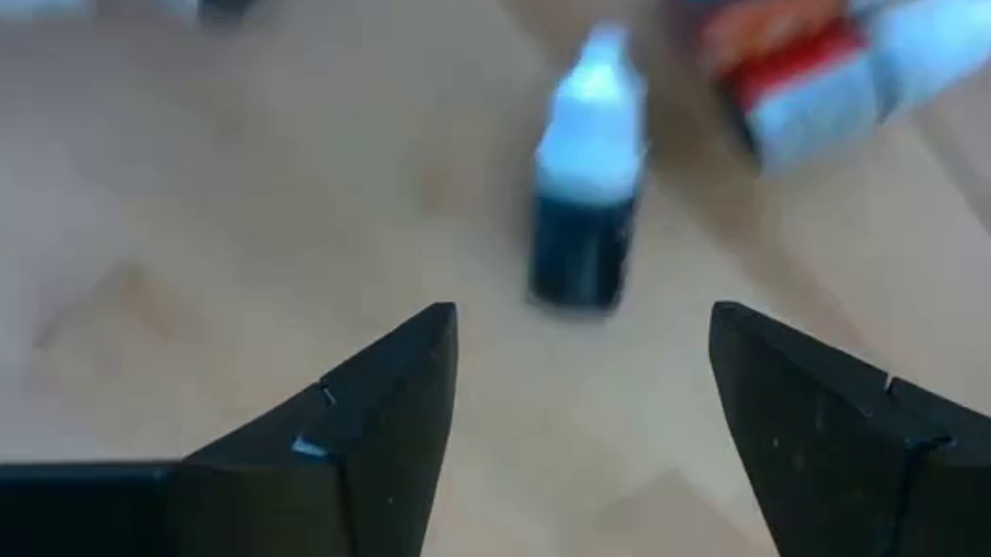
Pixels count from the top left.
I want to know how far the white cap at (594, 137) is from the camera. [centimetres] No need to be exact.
Approximately 10 cm

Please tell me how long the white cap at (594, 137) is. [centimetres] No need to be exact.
Approximately 3 cm

